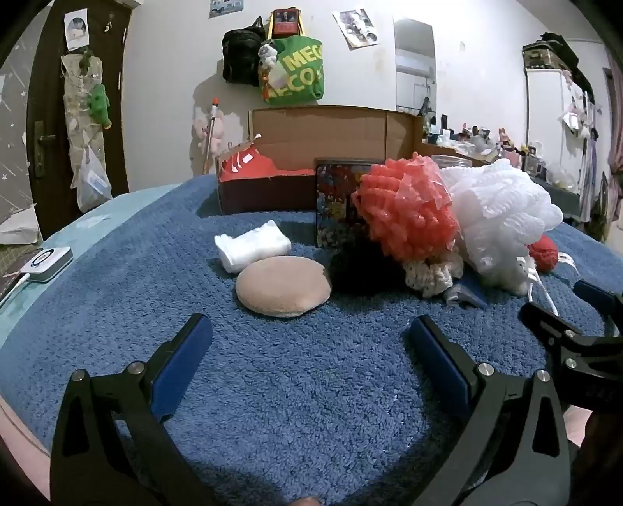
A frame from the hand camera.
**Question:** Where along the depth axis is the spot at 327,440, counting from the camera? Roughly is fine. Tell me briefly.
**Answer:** That's 61 mm.

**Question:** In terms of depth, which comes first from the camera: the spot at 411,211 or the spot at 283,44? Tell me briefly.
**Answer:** Looks like the spot at 411,211.

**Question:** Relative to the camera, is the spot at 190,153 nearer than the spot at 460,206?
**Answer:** No

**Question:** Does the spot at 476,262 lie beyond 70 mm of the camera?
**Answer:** Yes

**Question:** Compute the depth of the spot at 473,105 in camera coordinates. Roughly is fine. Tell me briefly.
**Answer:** 1150 mm from the camera.

